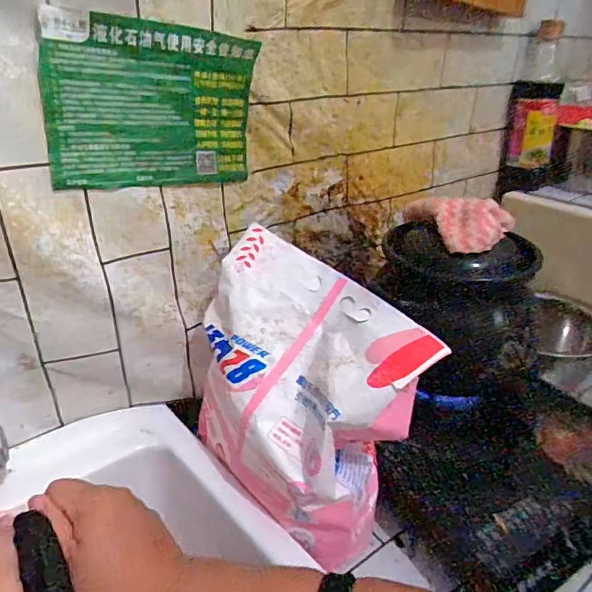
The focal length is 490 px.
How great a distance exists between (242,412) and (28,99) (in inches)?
12.58

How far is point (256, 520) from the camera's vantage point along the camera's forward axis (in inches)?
17.86

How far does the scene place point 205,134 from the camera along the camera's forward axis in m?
0.51

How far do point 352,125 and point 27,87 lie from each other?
369 mm

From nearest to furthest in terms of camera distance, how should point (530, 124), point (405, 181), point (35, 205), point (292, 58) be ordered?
point (35, 205) < point (292, 58) < point (405, 181) < point (530, 124)

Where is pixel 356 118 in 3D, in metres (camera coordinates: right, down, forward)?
(0.077, -0.227, 0.621)

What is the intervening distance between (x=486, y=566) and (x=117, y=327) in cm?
42.9

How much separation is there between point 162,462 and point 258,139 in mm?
370

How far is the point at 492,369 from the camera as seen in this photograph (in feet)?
1.71

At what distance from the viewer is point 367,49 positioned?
612mm

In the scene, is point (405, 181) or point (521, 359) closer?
point (521, 359)

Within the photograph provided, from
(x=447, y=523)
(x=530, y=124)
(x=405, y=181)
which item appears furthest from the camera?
(x=530, y=124)

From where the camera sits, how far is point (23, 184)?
41.4cm

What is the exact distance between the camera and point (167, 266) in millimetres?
524

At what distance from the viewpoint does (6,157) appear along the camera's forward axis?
15.85 inches

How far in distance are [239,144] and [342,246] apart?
0.22 metres

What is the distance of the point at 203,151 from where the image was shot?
0.51 m

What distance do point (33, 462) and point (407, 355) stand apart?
0.40 metres

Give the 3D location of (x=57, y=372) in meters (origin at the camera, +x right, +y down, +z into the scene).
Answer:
(-0.249, 0.080, 0.509)

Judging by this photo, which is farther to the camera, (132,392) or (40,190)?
(132,392)

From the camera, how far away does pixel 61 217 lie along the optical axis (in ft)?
1.45

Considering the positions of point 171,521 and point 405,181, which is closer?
point 171,521

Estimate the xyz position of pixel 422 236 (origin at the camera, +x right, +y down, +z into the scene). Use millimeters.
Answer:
(151, -72, 584)
